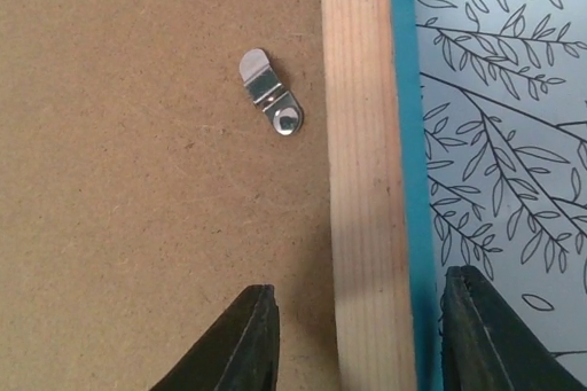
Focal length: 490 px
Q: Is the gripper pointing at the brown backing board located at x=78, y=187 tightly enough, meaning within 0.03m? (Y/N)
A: N
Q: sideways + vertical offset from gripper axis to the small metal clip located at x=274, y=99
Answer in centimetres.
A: Left by 1.6cm, up by 3.0cm
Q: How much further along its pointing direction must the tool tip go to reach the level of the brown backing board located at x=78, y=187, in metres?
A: 0.046m
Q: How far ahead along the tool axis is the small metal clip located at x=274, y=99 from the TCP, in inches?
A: 1.4in
